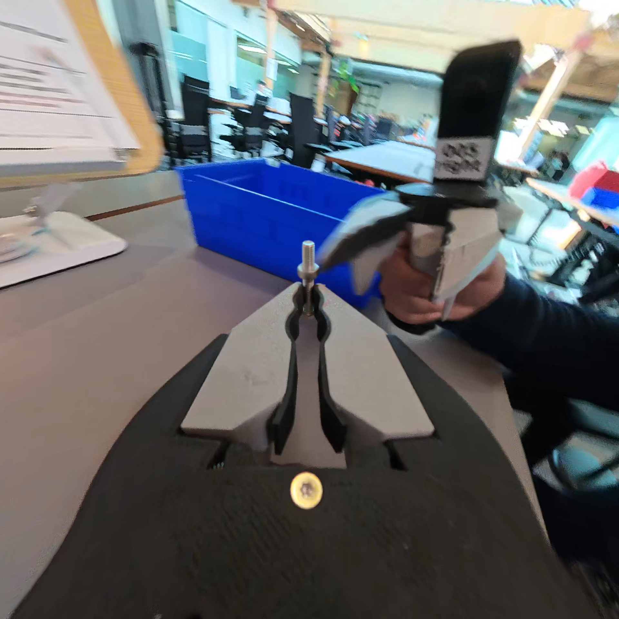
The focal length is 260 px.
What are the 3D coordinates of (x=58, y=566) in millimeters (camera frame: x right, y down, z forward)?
(-42, 43, 44)

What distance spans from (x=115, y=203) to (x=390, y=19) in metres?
6.767

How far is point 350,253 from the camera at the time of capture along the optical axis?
0.483ft

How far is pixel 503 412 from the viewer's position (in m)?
0.239

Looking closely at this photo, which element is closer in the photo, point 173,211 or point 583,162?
point 173,211

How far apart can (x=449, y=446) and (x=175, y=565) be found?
5.8cm

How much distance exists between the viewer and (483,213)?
160 millimetres

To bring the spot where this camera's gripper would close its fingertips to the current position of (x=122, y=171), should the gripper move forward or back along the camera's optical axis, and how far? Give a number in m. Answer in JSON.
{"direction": "forward", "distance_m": 0.129}

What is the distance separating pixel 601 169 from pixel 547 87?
14.588 feet

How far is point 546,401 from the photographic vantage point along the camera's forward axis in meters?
0.349

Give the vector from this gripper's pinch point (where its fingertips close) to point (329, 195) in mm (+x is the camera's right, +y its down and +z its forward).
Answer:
(36, -188, 310)

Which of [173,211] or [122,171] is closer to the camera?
[122,171]

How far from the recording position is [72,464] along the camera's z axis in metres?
0.152

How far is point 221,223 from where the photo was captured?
0.342 m

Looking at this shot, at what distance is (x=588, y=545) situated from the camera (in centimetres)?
23.4

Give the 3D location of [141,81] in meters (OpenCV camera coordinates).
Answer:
(-0.448, -0.609, 0.694)

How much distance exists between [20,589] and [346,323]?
18.3cm

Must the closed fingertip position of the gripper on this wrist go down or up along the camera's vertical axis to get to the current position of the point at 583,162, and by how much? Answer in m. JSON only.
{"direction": "up", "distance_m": 2.677}

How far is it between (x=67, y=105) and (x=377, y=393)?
366 millimetres

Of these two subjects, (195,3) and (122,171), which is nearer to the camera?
(122,171)

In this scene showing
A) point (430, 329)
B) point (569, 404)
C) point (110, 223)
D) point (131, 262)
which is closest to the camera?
point (430, 329)

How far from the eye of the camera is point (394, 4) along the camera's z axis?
4.514 metres

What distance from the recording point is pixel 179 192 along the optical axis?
56.2 centimetres

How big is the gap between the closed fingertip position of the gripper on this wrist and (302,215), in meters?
0.162

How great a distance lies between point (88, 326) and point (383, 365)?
0.269 metres

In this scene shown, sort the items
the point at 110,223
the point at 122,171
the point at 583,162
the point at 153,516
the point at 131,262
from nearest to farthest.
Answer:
the point at 153,516
the point at 122,171
the point at 131,262
the point at 110,223
the point at 583,162

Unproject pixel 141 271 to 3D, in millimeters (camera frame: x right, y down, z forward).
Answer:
(-203, -46, 313)
